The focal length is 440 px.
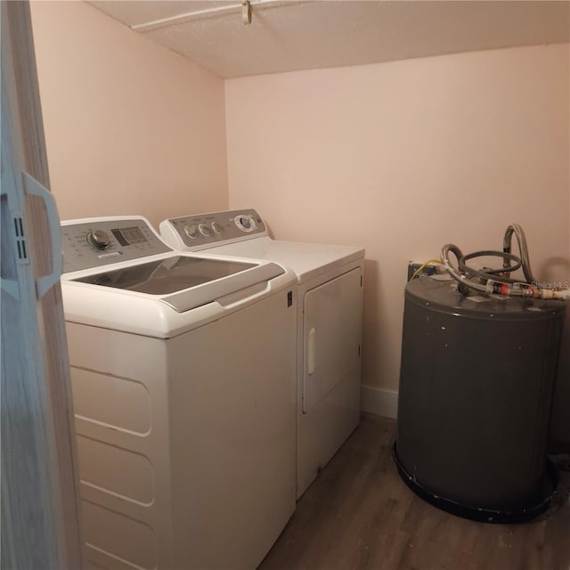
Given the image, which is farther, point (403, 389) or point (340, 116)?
point (340, 116)

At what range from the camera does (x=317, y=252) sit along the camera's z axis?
1.93 meters

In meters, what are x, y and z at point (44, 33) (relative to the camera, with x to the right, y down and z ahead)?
(-0.79, -0.83, 1.44)

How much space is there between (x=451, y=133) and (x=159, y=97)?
1323mm

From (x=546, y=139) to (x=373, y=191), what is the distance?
2.49 ft

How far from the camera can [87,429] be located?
112 cm

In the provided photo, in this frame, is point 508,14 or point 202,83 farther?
point 202,83

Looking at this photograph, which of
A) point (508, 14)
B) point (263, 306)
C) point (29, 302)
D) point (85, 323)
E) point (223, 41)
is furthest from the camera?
point (223, 41)

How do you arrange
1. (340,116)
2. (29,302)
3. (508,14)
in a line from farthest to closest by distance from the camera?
(340,116) > (508,14) > (29,302)

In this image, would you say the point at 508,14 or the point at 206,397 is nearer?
the point at 206,397

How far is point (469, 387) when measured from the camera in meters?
1.57

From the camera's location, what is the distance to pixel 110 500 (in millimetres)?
1121

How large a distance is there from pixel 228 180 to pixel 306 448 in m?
1.53

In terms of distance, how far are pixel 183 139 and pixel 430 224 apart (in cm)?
126

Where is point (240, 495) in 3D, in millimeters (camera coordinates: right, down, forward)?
(-130, 609, 1265)

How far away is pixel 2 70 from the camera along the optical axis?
53 cm

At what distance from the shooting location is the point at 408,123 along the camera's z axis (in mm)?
2062

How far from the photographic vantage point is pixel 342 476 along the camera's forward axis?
1.90 m

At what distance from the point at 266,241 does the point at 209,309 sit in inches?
45.9

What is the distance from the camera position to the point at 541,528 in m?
1.61

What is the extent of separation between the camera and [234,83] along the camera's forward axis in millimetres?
2381

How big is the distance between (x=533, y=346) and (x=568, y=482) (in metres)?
0.80

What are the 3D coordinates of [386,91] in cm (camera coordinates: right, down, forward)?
(48, -92, 208)
